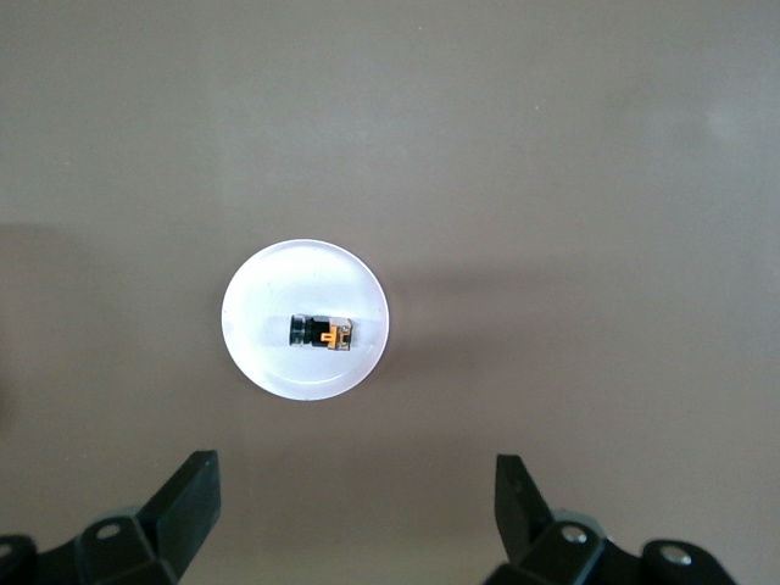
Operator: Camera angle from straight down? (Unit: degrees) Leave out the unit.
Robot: 11
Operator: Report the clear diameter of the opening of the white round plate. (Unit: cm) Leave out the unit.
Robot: 17.4
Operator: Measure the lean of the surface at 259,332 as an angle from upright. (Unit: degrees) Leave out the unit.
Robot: 87
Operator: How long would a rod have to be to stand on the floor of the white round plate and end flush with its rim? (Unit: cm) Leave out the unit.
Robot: 1.5
